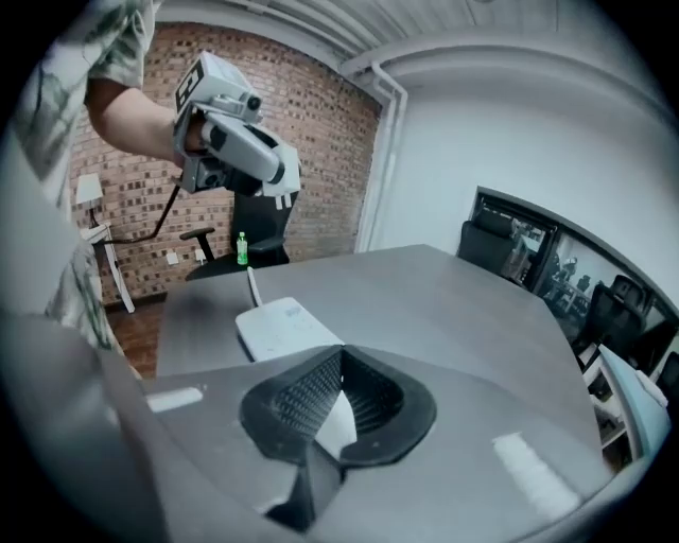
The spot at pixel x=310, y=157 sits one thousand two hundred seventy-four millimetres from the camera.
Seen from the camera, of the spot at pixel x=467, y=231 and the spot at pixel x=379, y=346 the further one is the spot at pixel x=467, y=231.
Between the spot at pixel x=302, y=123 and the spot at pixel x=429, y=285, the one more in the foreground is the spot at pixel x=429, y=285.
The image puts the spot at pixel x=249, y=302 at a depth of two hundred twenty-one millimetres.
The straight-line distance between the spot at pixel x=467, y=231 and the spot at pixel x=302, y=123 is one thousand six hundred forty millimetres.
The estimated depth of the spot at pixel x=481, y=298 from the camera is three hundred forty-three millimetres.
